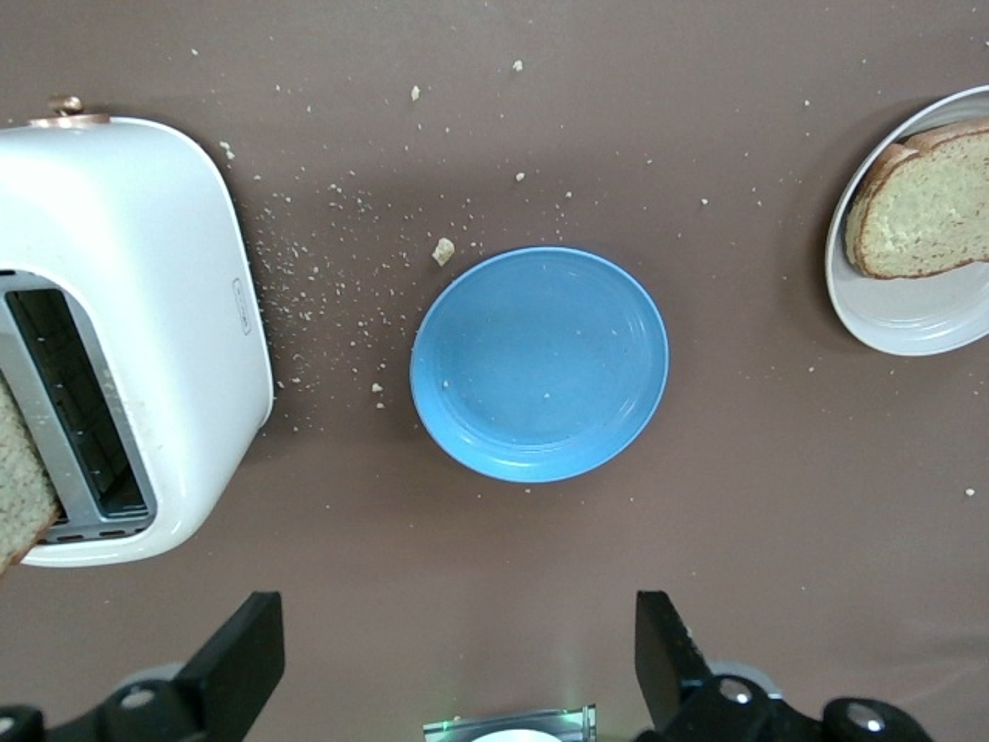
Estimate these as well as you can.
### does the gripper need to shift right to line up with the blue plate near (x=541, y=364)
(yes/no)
yes

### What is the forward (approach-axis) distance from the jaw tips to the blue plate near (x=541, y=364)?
31.5 centimetres

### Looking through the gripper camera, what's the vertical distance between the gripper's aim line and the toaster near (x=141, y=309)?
up by 8.4 centimetres

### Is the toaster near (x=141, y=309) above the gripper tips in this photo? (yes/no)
yes

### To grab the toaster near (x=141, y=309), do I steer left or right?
left

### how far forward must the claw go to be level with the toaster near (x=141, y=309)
12.2 centimetres

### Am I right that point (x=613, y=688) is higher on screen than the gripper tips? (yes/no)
no

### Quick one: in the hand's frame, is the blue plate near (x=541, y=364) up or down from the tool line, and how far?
up by 4.6 centimetres

